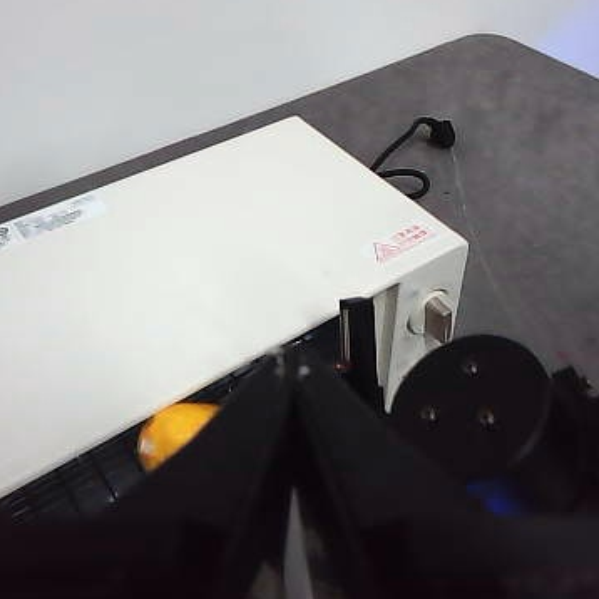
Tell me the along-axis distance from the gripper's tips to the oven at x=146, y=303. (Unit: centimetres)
Approximately 31.0 cm.
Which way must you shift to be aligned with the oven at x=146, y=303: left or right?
I'm going with left.
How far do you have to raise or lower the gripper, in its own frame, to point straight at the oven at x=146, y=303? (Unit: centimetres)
Shift 14.0 cm down.
